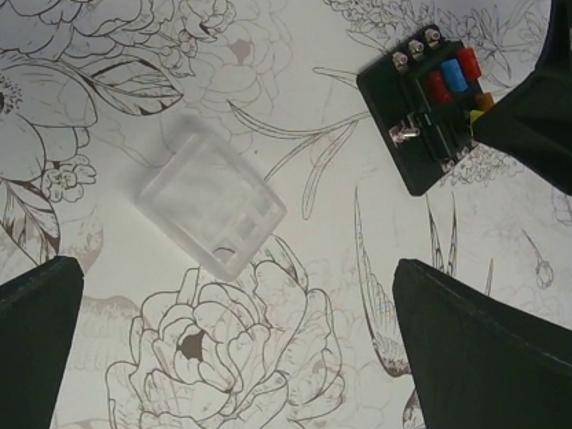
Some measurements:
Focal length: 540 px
From the fingertips, the distance to the red fuse @ <466, 57> comes to 23.9 centimeters.
